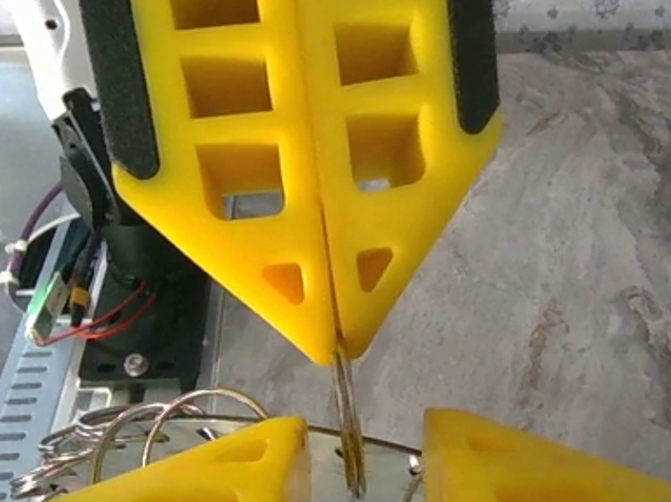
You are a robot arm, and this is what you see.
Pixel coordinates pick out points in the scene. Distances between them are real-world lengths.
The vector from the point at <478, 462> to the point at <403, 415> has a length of 33.0cm.
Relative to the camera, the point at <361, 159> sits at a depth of 9.7cm.
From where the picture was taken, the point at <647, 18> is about 69.2cm away.
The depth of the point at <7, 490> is 37.8cm.
